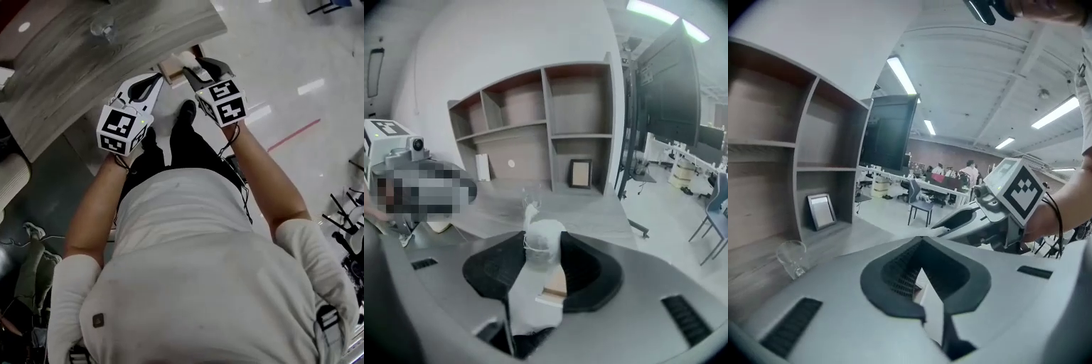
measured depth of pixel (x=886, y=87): 220.6cm
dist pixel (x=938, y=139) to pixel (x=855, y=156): 435.9cm
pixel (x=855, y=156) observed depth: 45.7cm
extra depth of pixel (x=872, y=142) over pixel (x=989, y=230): 86.0cm
